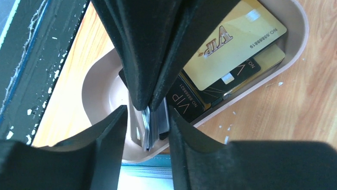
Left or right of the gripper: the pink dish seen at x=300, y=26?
Aligning the TCP with the pink dish seen at x=300, y=26 requires a shift to the right.

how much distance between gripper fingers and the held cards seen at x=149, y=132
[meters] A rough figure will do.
The gap from the gripper tips to the held cards seen at x=149, y=132 is around 0.03 m.

